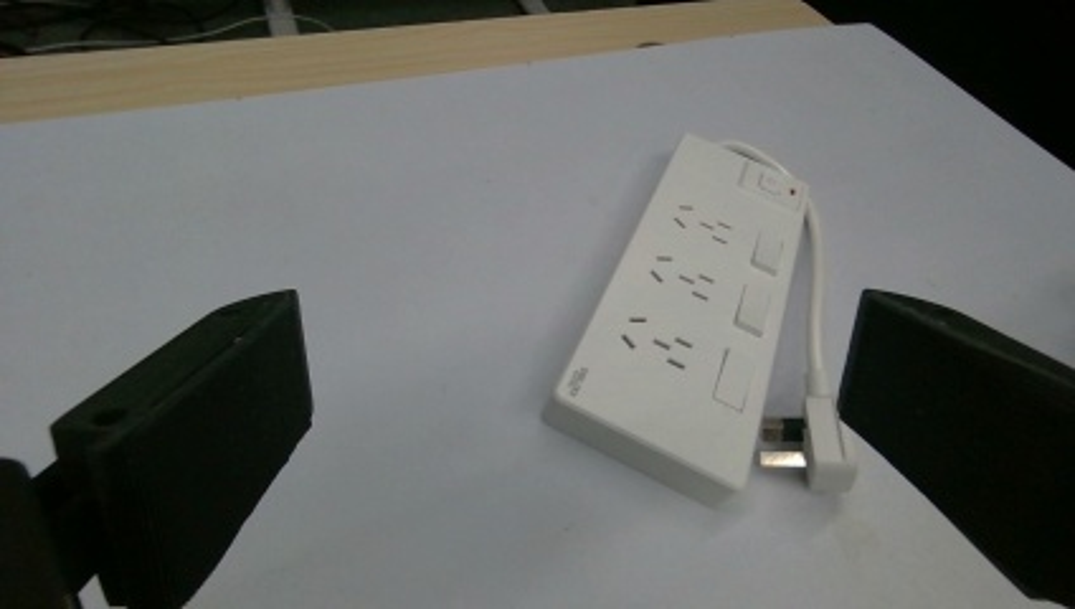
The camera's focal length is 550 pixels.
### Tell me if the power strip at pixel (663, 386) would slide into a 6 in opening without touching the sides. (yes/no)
yes

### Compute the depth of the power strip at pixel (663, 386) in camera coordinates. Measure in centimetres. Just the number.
23.8

